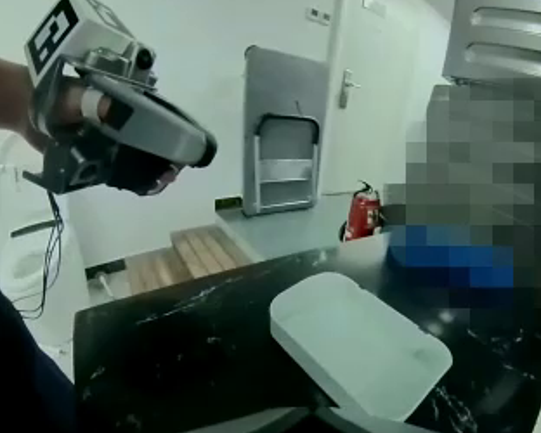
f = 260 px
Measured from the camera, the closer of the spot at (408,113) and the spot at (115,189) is the spot at (115,189).
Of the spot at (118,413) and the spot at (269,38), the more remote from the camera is the spot at (269,38).
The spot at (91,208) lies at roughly 5 feet from the camera.
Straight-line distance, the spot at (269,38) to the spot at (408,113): 6 feet.
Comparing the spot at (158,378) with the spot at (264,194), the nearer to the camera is the spot at (158,378).
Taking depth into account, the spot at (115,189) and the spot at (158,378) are 6 feet apart.
